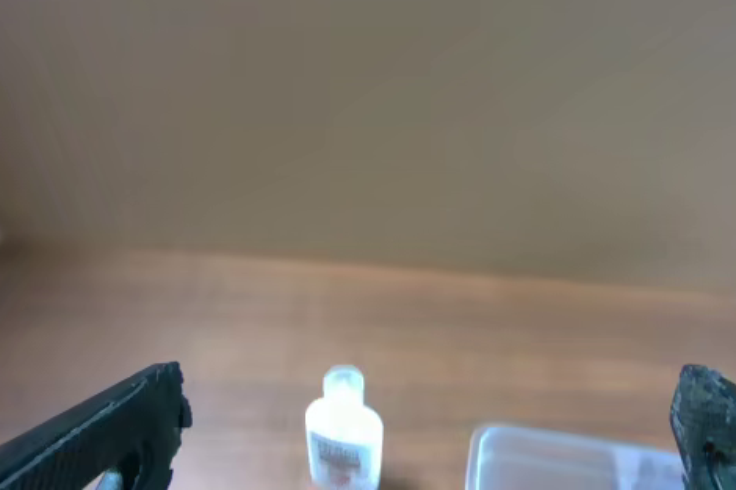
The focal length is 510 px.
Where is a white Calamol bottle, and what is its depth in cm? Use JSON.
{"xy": [345, 429], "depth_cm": 38.4}
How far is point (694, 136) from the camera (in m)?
0.581
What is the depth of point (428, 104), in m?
0.566
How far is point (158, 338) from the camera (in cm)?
56.5
